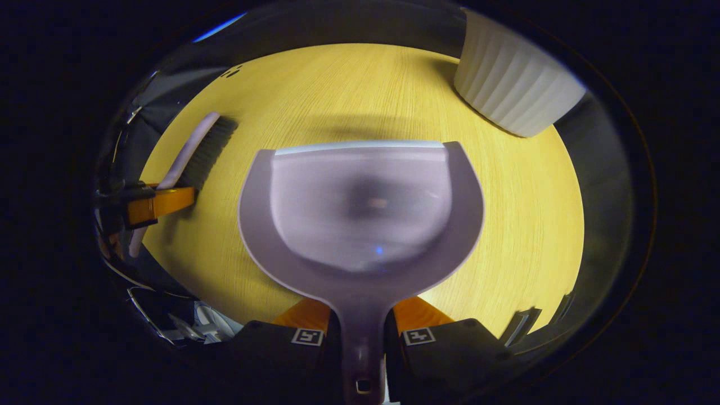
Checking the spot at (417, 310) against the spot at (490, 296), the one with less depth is the spot at (417, 310).
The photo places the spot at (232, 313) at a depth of 14cm.
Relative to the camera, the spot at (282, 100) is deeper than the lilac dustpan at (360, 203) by 5cm.
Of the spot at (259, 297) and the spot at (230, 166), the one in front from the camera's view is the spot at (259, 297).
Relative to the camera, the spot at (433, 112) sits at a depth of 20cm.
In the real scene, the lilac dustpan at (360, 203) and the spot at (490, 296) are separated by 19cm, point to point.
